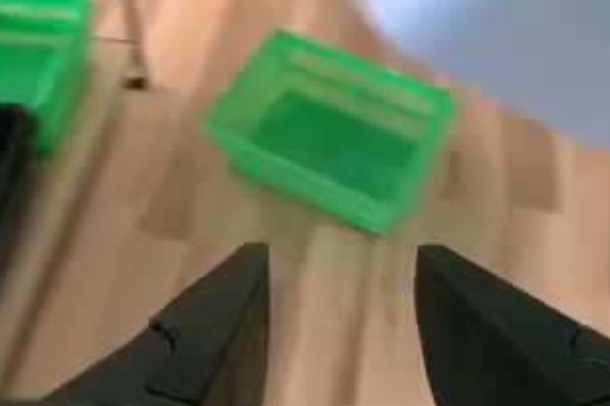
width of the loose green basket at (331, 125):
157 millimetres
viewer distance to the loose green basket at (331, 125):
514 millimetres
